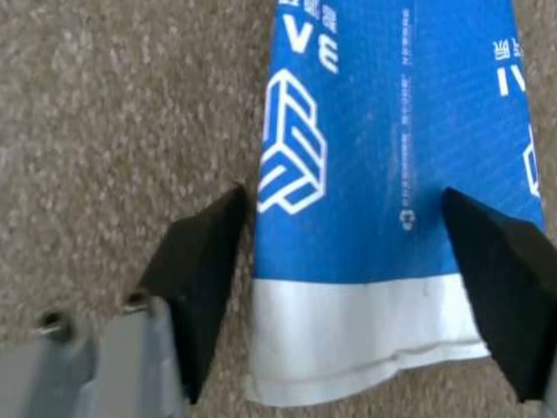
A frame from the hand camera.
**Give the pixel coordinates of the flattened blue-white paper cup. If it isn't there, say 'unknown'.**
(396, 139)

